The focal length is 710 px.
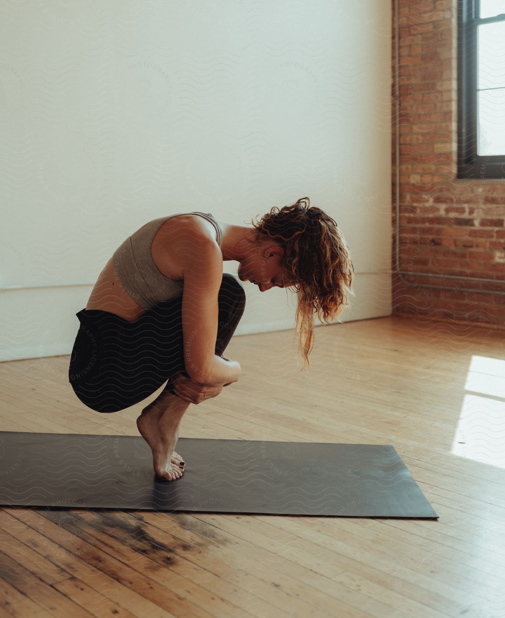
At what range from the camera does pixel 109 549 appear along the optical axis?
1.45 m

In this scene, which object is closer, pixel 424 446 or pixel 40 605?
pixel 40 605

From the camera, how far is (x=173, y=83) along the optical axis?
11.1 ft

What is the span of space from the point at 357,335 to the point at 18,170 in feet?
5.95

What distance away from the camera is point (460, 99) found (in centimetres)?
390

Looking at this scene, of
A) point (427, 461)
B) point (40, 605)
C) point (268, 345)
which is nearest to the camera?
point (40, 605)

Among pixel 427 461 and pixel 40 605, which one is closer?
pixel 40 605

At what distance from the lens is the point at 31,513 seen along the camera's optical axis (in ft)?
5.30

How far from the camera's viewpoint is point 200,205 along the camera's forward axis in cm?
355

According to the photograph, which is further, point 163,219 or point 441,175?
point 441,175

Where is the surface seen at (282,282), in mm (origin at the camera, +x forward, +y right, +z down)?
(1651, 69, -61)

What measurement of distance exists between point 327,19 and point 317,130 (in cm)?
58

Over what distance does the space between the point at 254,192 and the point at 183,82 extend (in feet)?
2.13

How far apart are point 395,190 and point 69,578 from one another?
3296mm

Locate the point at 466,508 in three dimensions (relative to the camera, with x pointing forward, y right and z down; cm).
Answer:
(165, 49, 46)

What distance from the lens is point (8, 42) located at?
2.95 meters

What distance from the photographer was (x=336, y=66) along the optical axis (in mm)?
3842

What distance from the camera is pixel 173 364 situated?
1.67 m

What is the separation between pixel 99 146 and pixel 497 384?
6.49ft

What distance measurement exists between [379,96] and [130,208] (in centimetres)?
163

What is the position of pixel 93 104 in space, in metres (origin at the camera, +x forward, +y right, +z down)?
(3.18, -0.71, -0.91)

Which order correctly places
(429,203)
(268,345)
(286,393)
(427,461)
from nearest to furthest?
1. (427,461)
2. (286,393)
3. (268,345)
4. (429,203)

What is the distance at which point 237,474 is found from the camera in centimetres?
183
